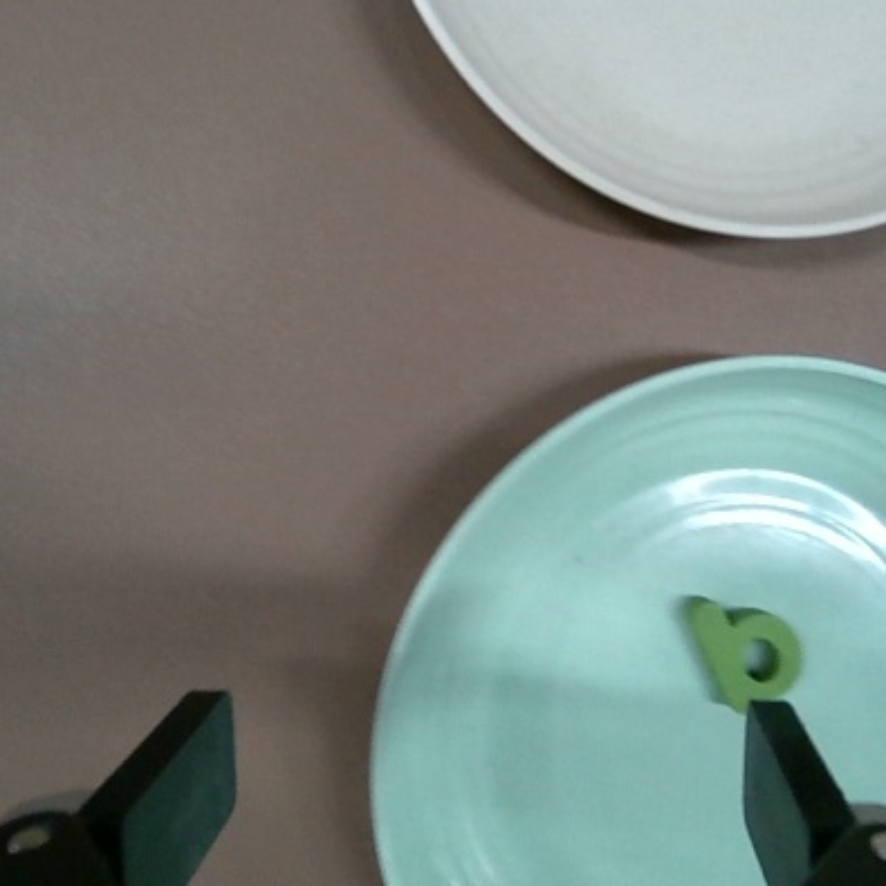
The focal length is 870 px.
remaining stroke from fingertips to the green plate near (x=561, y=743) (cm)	6
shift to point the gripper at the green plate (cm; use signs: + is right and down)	[1, 3]
